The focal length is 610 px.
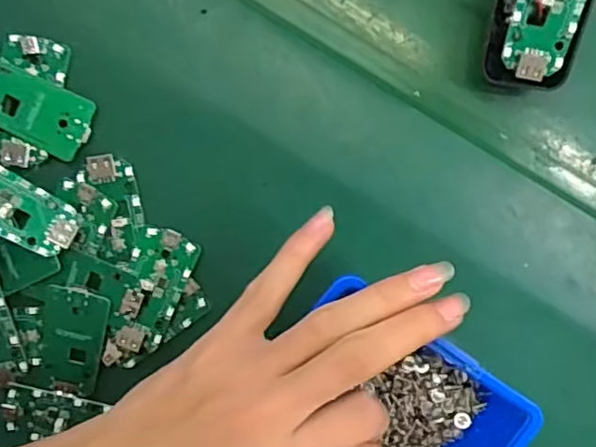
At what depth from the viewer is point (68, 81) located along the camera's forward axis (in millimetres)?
309

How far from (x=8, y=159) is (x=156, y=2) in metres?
0.106

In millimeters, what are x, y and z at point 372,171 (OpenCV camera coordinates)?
(37, -25, 308)

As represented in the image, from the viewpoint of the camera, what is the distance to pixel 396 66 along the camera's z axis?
31.8 centimetres

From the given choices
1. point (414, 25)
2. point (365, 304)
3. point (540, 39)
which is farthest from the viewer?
point (414, 25)

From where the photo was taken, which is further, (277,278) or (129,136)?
(129,136)

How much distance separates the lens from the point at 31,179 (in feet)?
1.011

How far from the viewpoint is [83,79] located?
0.310 m

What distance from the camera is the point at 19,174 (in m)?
0.306

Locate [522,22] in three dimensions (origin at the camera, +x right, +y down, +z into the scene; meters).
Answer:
(0.104, -0.092, 0.290)

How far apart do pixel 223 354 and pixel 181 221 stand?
0.091 m

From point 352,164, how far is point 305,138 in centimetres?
2.7

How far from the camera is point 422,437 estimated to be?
302 mm

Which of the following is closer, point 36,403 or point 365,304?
point 365,304

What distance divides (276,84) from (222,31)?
0.037 m

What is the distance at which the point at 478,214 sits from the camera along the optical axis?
313 millimetres

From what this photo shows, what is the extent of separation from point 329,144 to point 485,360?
139 mm

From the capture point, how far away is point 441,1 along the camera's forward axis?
319 millimetres

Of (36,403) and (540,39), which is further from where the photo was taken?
(36,403)

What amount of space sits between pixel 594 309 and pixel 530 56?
13.5 centimetres

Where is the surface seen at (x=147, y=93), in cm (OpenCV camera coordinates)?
(-7.4, -6.4, 30.9)

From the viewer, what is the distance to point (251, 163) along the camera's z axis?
312 millimetres

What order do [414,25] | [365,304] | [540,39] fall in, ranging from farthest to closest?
1. [414,25]
2. [540,39]
3. [365,304]
